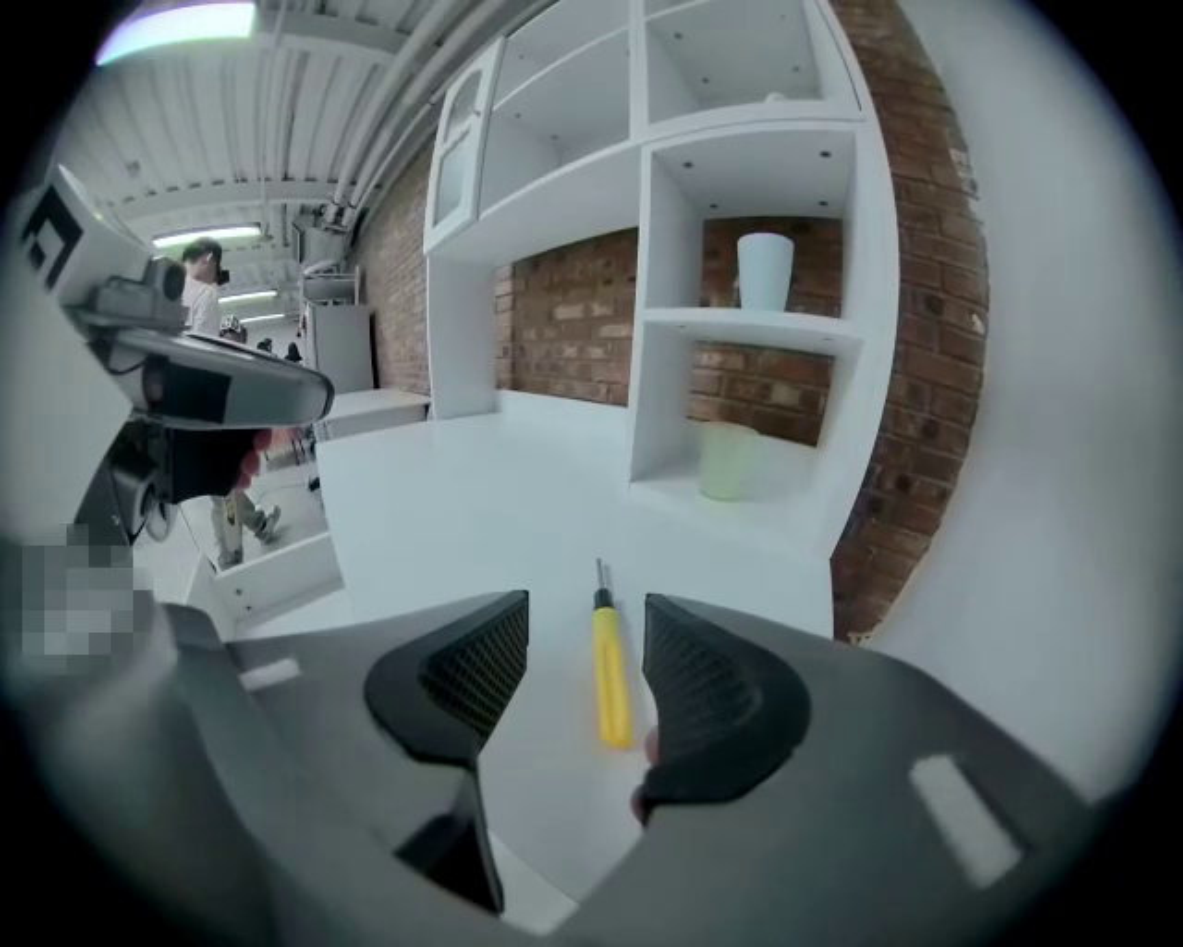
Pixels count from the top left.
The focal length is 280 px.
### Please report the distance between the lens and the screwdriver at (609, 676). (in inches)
Around 6 inches.

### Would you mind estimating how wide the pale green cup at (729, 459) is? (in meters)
Around 0.08 meters.

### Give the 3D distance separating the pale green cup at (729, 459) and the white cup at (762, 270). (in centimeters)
Around 27 centimeters.

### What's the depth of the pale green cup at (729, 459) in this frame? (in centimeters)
Around 36 centimeters.

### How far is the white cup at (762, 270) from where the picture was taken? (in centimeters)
Around 30 centimeters.

